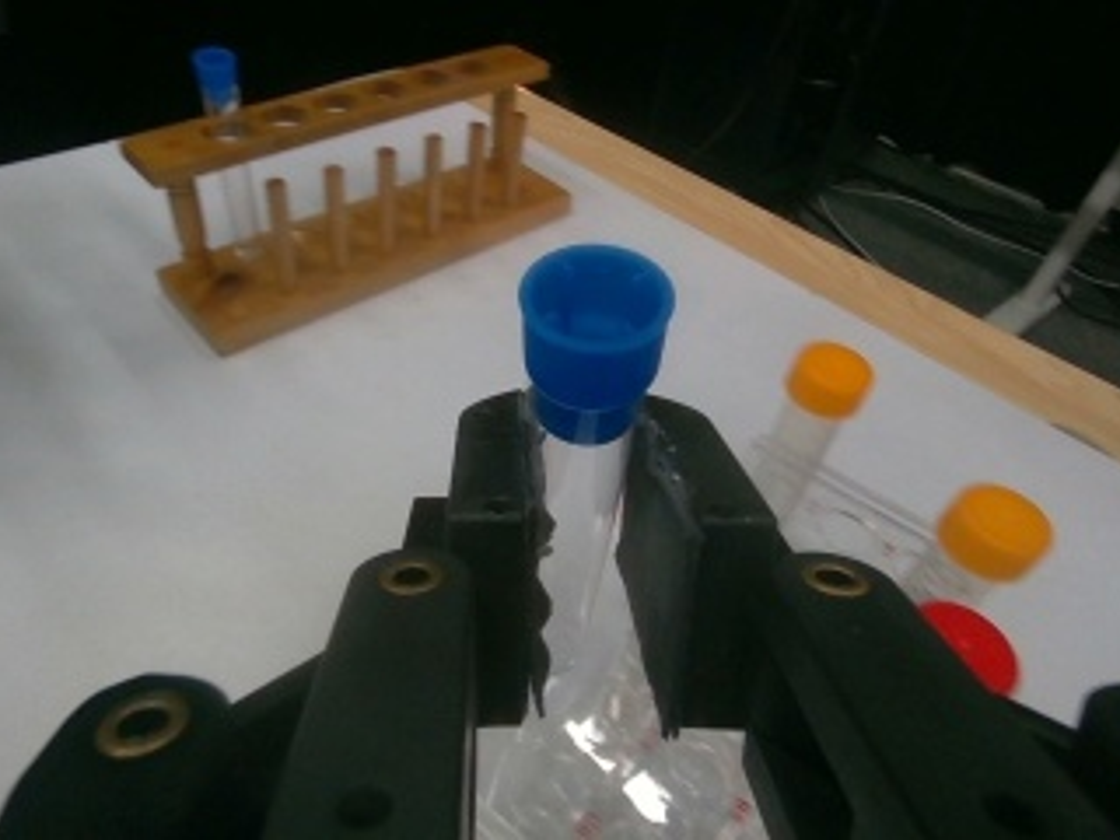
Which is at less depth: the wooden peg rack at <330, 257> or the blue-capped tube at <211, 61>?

The nearer one is the blue-capped tube.

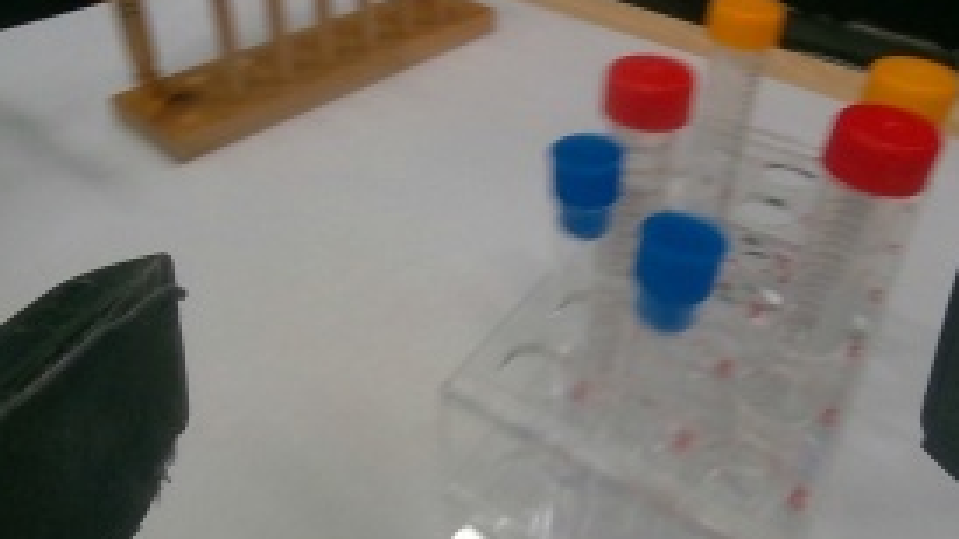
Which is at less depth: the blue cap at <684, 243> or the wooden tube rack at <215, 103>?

The nearer one is the blue cap.

